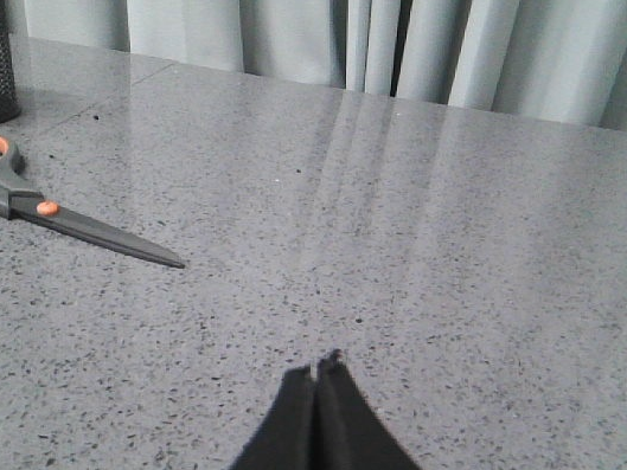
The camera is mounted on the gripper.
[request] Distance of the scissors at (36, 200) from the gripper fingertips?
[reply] 0.250m
